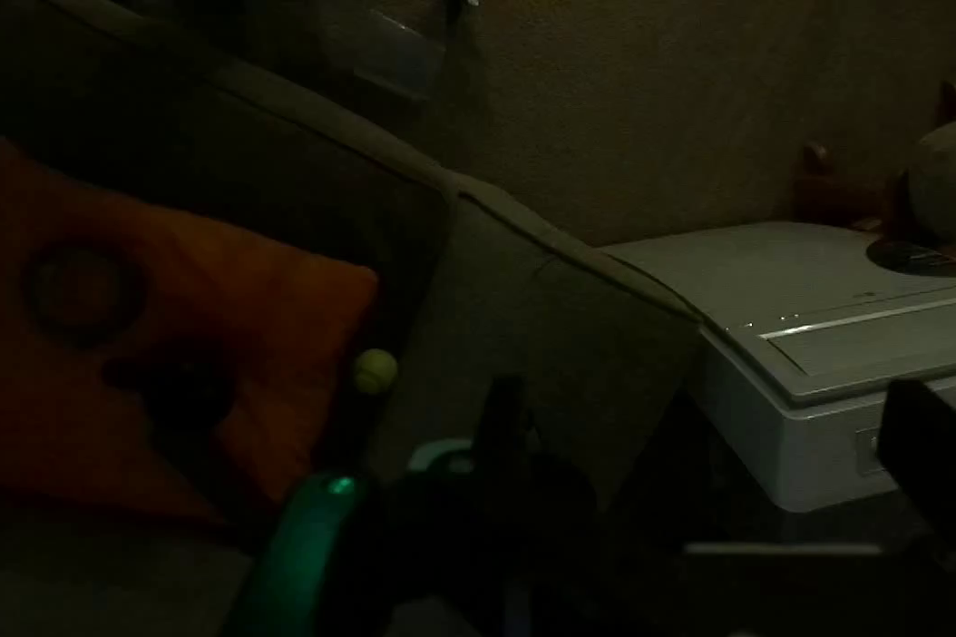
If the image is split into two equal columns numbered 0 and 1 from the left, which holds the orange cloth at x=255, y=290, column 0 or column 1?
column 0

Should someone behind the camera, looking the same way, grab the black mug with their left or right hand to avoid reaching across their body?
left

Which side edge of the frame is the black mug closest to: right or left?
left

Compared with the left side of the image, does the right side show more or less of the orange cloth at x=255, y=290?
less

